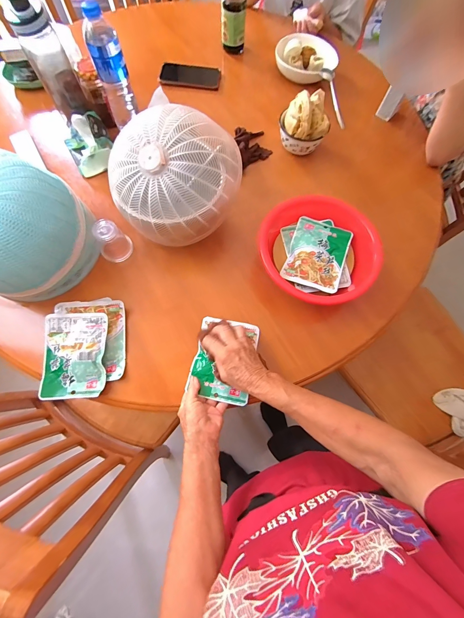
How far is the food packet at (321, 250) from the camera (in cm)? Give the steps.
Endpoints: (311, 218), (311, 291)
Real size ≈ 14.6 cm
Apparent size = 291 - 218 = 73 px
Focal length ≈ 280 px
Distance from the camera = focal length × real size / apparent size = 280 × 14.6 / 73 = 56.0 cm
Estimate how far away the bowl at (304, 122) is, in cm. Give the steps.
Endpoints: (304, 89), (304, 156)
Real size ≈ 15.5 cm
Apparent size = 156 - 89 = 67 px
Distance from the camera = focal length × real size / apparent size = 280 × 15.5 / 67 = 64.8 cm
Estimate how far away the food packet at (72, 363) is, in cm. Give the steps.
Endpoints: (71, 314), (71, 399)
Real size ≈ 15.6 cm
Apparent size = 399 - 314 = 85 px
Distance from the camera = focal length × real size / apparent size = 280 × 15.6 / 85 = 51.4 cm
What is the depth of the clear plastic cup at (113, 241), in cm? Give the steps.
Endpoints: (94, 223), (128, 258)
Real size ≈ 9.9 cm
Apparent size = √((128 - 94)² + (258 - 223)²) = 49 px
Distance from the camera = focal length × real size / apparent size = 280 × 9.9 / 49 = 56.6 cm
